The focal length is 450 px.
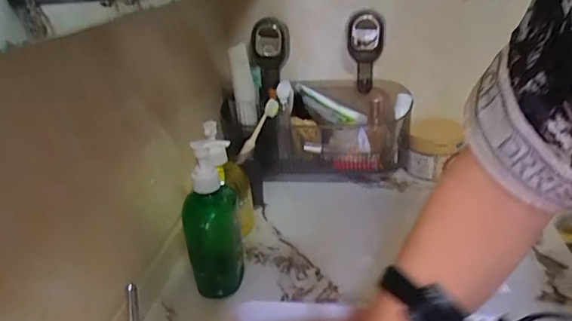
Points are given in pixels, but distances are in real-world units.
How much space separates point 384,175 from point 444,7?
0.286 m

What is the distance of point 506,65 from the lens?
0.304 meters

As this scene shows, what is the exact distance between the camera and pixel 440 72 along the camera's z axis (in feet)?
2.537

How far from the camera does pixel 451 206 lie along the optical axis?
0.350 metres

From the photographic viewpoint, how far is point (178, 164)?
2.243 ft

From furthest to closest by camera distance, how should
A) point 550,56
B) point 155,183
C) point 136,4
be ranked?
point 136,4
point 155,183
point 550,56

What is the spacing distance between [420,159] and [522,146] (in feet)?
1.518

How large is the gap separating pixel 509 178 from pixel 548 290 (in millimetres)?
278

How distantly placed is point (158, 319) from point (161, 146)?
0.796 feet

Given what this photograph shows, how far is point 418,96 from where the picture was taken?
0.790 metres

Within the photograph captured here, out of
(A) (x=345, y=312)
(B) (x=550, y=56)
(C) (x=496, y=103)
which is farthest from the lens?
(A) (x=345, y=312)

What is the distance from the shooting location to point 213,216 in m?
0.510

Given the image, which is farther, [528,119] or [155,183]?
[155,183]

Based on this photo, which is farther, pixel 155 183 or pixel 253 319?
pixel 155 183

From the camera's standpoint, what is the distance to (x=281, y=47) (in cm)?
77.8

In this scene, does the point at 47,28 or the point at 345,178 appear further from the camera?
the point at 47,28

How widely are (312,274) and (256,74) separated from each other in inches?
15.17

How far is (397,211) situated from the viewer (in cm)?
71.5

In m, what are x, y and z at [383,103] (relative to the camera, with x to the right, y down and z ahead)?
(0.153, -0.089, 0.705)

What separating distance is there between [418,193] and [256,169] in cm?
27.0

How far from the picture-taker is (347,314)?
0.508 metres

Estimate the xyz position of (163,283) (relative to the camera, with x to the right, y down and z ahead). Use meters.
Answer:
(-0.153, 0.154, 0.561)

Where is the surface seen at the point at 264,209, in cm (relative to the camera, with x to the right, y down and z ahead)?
(-3.5, 7.9, 72.9)
